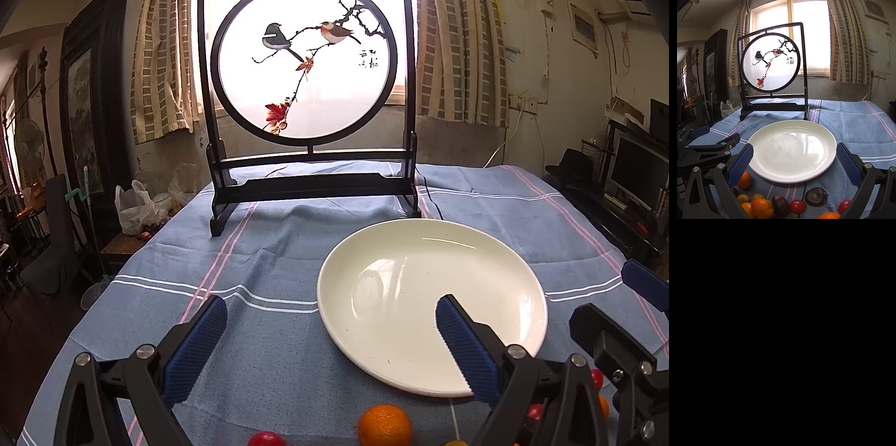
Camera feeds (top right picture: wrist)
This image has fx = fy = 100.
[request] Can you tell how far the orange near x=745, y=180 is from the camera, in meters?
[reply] Somewhere near 0.168 m.
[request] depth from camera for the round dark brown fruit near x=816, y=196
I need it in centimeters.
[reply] 13.3 cm.
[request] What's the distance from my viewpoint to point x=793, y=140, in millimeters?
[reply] 324 mm.
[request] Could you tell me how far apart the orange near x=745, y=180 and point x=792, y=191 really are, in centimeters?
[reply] Just about 10.2 cm.
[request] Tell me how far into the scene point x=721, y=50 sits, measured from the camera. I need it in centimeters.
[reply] Approximately 118.2 cm.
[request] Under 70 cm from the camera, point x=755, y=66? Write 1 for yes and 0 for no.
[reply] 1
